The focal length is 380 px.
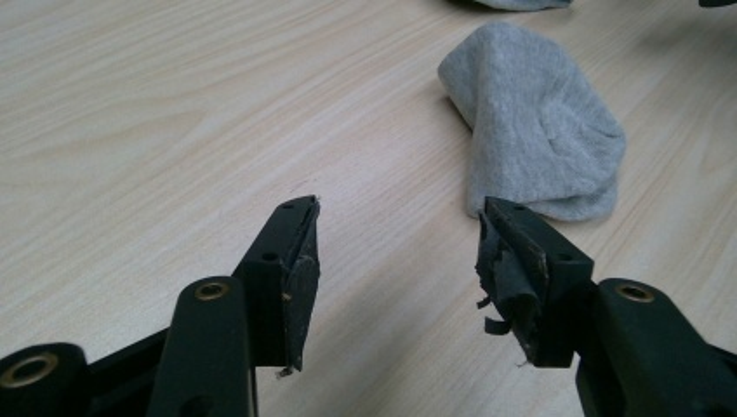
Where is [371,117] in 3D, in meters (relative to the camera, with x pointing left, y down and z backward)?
(-0.001, -0.043, -0.176)

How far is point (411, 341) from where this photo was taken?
0.124 meters

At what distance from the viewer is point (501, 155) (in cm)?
14.6

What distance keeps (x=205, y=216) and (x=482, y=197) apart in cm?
10.6

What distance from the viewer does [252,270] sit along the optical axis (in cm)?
7.2

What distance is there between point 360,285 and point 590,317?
78 mm

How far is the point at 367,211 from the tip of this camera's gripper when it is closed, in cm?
3.9

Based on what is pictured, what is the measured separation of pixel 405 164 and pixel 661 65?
177 millimetres

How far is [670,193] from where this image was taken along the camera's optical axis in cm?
16.8

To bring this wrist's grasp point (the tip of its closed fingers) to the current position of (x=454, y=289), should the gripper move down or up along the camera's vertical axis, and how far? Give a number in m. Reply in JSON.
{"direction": "down", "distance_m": 0.027}

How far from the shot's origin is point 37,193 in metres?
0.140

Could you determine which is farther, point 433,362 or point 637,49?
point 637,49

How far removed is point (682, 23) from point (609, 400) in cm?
29.2

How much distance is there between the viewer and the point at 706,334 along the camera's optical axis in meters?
0.134

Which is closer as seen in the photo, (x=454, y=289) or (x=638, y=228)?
(x=454, y=289)

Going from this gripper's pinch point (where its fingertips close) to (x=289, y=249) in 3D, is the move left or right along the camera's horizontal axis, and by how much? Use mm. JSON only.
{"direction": "left", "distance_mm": 26}

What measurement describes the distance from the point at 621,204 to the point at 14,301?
22.8 centimetres

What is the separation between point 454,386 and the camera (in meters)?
0.118

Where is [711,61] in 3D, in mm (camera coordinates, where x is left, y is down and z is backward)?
(-206, -89, -226)

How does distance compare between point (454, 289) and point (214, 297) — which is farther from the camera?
point (454, 289)

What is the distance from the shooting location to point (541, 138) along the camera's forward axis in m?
0.153

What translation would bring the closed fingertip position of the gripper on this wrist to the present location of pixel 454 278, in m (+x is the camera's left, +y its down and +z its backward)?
(-0.021, 0.024, -0.026)

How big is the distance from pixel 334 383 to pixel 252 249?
2.41 inches

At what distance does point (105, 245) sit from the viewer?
5.19 inches

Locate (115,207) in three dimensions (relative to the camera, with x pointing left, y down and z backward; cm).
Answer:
(9.5, 0.0, -14.0)

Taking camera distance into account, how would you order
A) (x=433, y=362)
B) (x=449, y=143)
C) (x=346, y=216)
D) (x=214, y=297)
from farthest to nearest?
(x=449, y=143), (x=346, y=216), (x=433, y=362), (x=214, y=297)

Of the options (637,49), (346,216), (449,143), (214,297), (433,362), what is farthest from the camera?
(637,49)
